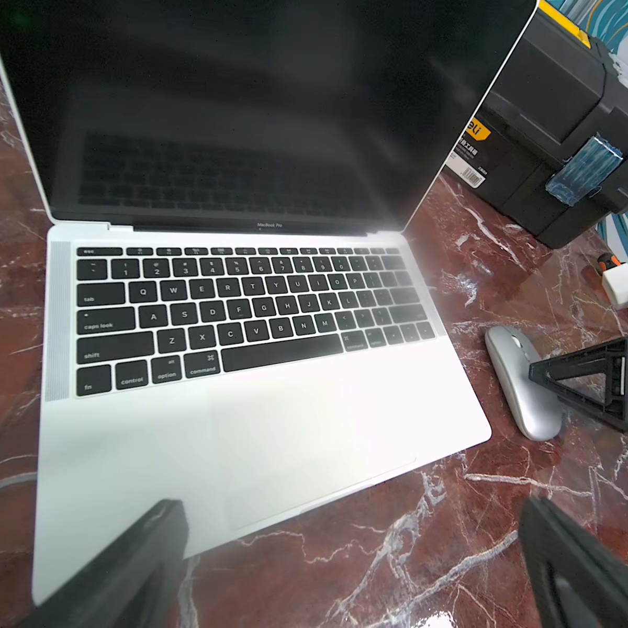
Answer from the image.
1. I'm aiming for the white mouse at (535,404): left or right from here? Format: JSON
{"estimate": "right"}
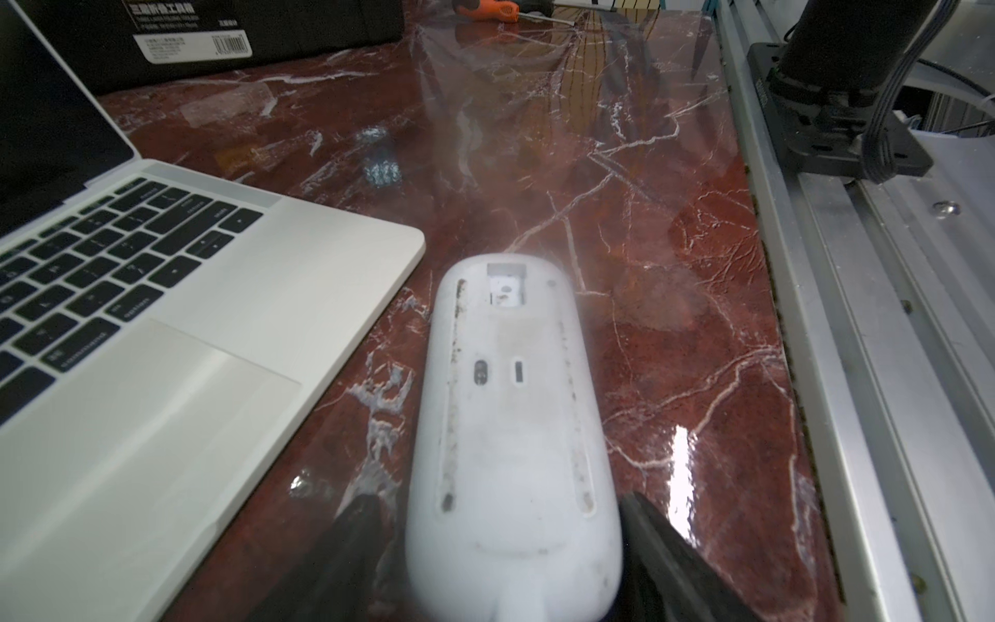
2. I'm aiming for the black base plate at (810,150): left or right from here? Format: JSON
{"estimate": "right"}
